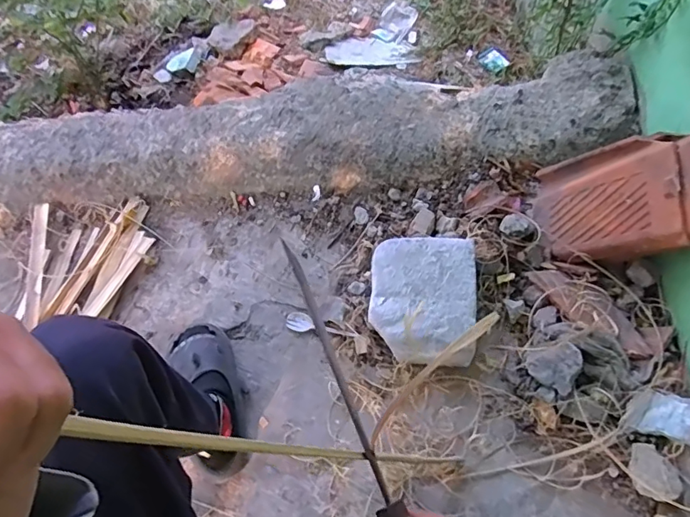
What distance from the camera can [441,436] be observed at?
87.7cm

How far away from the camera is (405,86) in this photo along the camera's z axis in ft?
4.057

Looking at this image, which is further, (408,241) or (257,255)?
(257,255)

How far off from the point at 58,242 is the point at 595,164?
1160 millimetres

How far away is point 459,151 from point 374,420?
62.1cm

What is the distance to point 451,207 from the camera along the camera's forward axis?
3.598ft

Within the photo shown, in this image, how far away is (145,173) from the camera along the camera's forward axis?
1159 mm

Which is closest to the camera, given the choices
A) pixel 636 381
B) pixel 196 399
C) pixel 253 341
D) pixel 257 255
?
pixel 196 399

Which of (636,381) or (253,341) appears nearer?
(636,381)

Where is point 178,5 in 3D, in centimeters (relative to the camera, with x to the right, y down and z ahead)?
(-76.4, -115.9, 228.8)

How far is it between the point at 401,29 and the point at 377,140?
4.068 feet

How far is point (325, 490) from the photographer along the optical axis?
85.3 centimetres

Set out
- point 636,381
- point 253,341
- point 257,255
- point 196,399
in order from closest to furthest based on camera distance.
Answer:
point 196,399 → point 636,381 → point 253,341 → point 257,255

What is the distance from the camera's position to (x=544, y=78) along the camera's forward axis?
116.4 centimetres

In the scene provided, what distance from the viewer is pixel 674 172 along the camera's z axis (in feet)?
2.722

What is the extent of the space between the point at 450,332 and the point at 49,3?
5.582ft

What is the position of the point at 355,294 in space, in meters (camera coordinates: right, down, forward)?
(0.022, 0.073, 1.015)

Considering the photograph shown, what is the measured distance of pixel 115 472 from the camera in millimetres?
400

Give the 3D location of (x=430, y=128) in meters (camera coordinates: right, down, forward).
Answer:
(0.197, -0.299, 1.146)

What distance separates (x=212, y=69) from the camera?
2000 mm

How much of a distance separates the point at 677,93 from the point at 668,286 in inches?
14.28

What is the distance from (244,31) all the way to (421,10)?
0.760 meters

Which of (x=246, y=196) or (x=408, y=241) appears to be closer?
(x=408, y=241)
